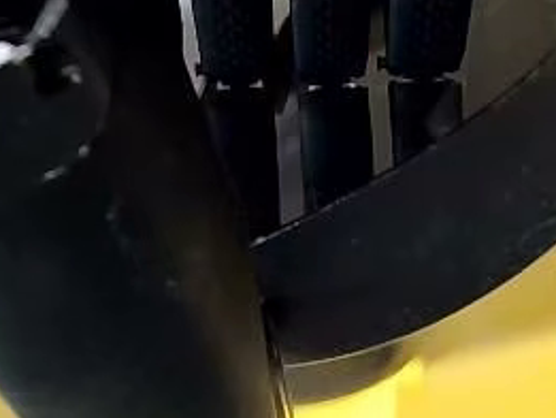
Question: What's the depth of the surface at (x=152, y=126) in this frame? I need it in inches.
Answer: About 2.7 inches.

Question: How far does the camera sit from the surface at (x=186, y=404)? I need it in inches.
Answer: The camera is 3.1 inches from the surface at (x=186, y=404).

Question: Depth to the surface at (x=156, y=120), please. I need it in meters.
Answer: 0.070 meters from the camera.

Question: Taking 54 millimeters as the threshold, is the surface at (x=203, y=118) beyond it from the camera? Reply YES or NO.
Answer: YES

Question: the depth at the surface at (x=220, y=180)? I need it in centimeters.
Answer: Approximately 8.0 centimeters.

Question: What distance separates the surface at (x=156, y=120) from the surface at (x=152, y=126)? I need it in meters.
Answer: approx 0.001 meters

